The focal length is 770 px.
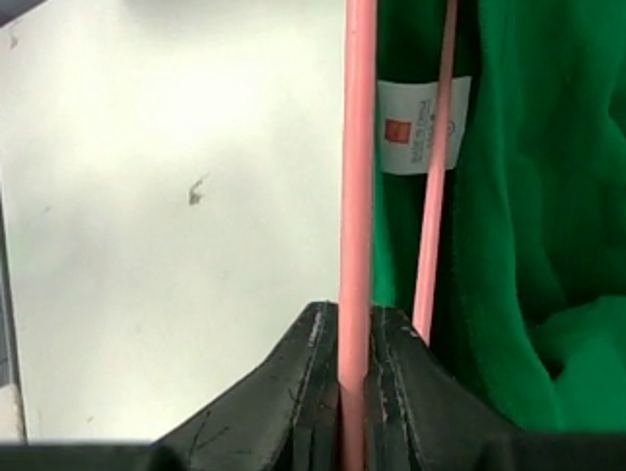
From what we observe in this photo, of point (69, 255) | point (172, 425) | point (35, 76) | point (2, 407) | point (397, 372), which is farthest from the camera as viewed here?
point (35, 76)

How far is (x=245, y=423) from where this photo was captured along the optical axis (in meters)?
0.085

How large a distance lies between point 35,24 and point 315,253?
37.5 cm

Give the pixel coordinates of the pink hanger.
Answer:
[360,41]

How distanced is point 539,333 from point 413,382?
0.230 meters

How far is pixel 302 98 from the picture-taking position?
1.625ft

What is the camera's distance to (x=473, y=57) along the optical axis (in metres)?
0.178

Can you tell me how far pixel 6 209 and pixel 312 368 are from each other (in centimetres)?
49.6

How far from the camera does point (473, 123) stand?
0.602 ft

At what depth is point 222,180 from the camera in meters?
0.487

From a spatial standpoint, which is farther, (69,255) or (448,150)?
(69,255)

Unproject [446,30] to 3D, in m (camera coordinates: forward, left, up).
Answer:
(0.172, -0.030, 0.047)

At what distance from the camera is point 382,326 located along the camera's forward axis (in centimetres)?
12.3

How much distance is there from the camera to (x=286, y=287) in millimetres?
430

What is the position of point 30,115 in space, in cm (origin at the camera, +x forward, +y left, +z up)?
(59.4, 21.6, 9.2)

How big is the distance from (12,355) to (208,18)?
0.273m

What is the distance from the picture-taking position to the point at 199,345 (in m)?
0.434

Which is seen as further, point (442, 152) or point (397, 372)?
point (442, 152)
